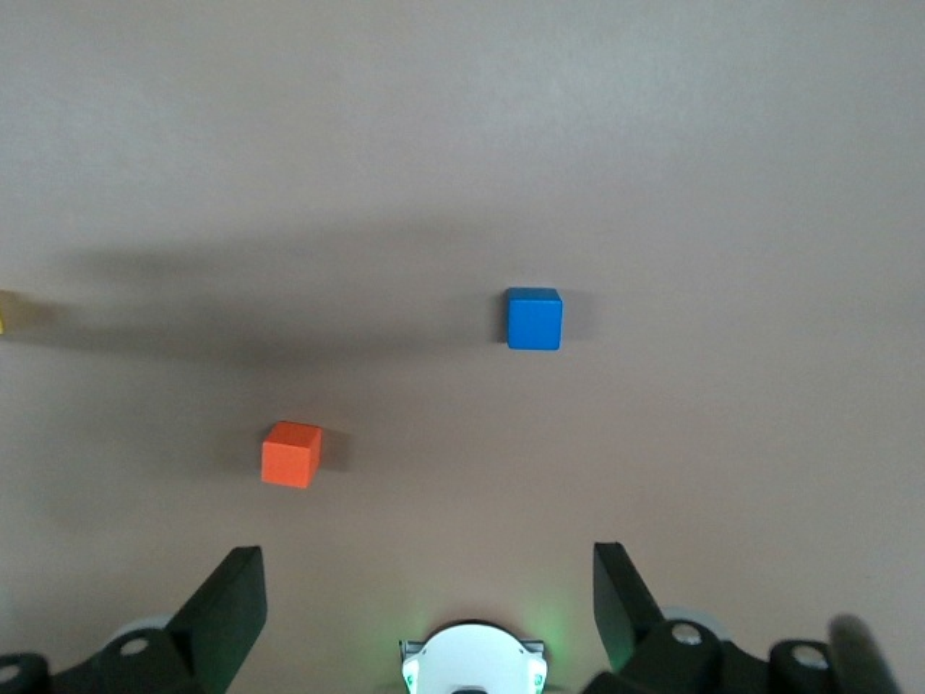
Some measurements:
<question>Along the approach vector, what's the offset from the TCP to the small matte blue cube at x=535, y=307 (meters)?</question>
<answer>0.36 meters</answer>
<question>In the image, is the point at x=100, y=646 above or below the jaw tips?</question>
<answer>below</answer>
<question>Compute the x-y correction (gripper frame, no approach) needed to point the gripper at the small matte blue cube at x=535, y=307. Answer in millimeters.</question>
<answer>79 millimeters right / 57 millimeters up</answer>
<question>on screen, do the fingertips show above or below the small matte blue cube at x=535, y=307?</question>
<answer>below</answer>
